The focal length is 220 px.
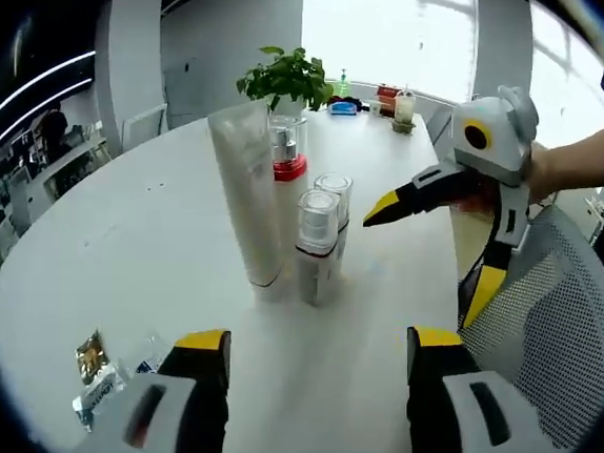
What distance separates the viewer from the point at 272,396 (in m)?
0.15

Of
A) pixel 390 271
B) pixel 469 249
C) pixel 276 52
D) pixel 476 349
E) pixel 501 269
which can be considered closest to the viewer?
pixel 501 269

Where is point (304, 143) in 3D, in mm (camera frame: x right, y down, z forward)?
(6, -246, 628)

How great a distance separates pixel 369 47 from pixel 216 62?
1.90 meters

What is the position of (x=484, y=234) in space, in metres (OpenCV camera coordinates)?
(1.630, 0.069, 1.497)

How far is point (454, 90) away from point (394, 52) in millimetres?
715

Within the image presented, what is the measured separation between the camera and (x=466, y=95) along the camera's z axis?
4.834ft

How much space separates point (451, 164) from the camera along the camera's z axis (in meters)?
0.18

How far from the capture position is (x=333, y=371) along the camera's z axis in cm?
16.8

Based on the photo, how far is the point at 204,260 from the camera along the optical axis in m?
0.27

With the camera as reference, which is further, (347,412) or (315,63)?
(315,63)

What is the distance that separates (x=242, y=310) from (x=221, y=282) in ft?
0.16

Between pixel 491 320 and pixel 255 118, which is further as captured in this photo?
pixel 491 320

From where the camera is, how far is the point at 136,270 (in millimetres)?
250

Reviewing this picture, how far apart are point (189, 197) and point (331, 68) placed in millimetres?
2285

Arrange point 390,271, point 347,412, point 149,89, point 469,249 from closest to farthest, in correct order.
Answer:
point 347,412
point 390,271
point 469,249
point 149,89

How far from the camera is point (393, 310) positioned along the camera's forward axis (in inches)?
8.46

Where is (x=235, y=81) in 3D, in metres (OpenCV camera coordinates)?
(-0.859, -1.816, 2.270)

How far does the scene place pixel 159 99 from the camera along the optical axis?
2071mm

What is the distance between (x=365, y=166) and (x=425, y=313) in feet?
1.25

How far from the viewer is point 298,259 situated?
18.1cm

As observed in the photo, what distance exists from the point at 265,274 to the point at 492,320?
26.6 cm

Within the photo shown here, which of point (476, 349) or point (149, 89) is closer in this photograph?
point (476, 349)
